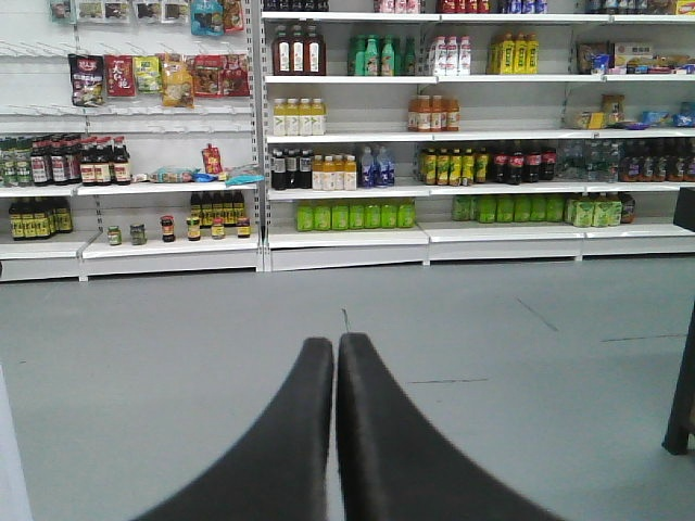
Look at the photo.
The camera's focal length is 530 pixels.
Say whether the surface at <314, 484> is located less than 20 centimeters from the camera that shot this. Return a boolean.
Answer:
true
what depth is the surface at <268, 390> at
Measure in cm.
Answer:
177.9
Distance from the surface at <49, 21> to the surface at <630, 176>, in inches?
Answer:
125.7
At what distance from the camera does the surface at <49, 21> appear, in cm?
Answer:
270.7
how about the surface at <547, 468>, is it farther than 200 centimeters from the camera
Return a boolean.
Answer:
false
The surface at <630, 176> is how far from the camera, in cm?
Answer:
305.2
